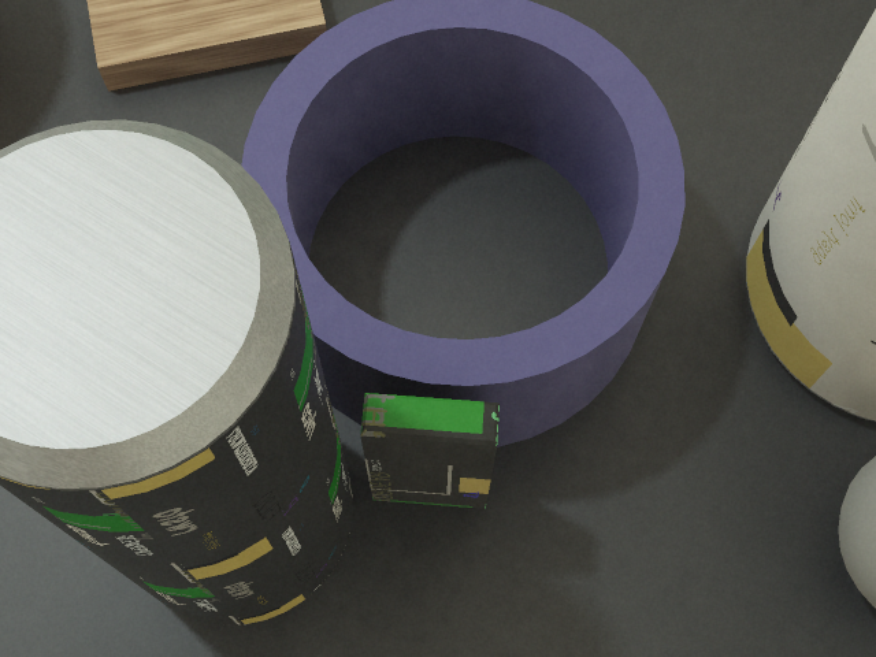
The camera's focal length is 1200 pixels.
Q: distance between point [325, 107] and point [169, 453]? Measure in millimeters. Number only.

141

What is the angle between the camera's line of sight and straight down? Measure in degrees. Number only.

21

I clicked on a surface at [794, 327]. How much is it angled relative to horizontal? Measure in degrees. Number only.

90

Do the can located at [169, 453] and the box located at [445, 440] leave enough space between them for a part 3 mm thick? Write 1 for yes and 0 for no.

1

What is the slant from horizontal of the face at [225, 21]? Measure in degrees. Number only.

0

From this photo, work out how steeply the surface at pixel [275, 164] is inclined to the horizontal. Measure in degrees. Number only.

0

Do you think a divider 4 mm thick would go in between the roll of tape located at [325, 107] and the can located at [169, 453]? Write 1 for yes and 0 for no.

1

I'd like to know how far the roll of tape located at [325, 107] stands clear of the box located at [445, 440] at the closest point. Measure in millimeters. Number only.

5

